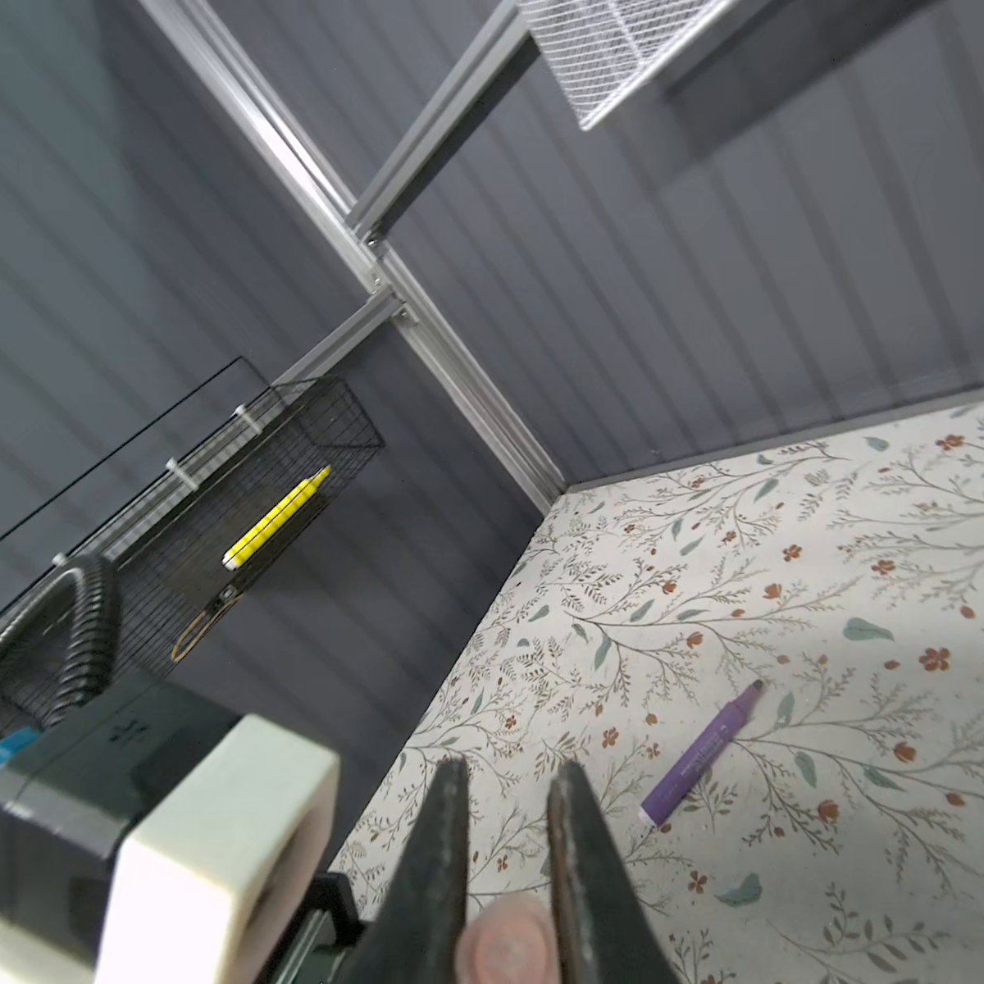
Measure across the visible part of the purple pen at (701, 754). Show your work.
True size ≈ 11.9 cm
Edge pixels: (648, 817), (762, 682)
Size in the image = √((762 − 648)² + (817 − 682)²) = 177 px
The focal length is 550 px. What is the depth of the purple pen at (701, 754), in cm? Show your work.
Distance from the camera = focal length × true size / size in the image = 550 × 11.9 / 177 = 37.0 cm
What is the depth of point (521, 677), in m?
0.592
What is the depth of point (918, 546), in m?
0.398
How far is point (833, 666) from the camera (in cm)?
37.5
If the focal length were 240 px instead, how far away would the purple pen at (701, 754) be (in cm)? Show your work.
Distance from the camera = focal length × true size / size in the image = 240 × 11.9 / 177 = 16.1 cm
